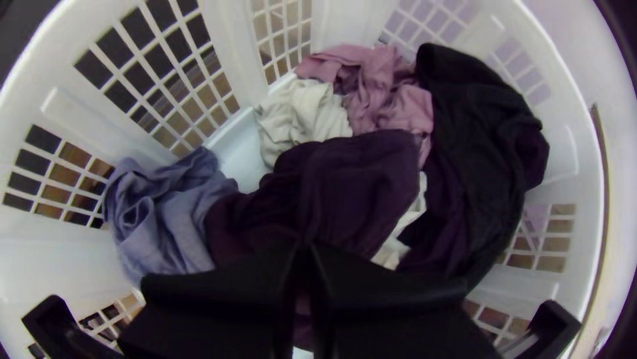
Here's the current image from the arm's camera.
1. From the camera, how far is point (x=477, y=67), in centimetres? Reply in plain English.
Seen from the camera, point (x=477, y=67) lies at a depth of 17.2 cm.
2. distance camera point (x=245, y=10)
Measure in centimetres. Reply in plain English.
The distance from the camera to point (x=245, y=10) is 16.3 cm.
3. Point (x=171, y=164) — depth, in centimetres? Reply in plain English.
Point (x=171, y=164) appears at a camera distance of 22.6 cm.
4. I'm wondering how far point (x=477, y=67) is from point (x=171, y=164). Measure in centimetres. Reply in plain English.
The segment joining point (x=171, y=164) and point (x=477, y=67) has a length of 35.9 cm.
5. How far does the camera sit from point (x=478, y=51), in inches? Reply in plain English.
Point (x=478, y=51) sits 6.4 in from the camera.
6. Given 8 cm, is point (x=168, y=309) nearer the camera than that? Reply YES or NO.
YES
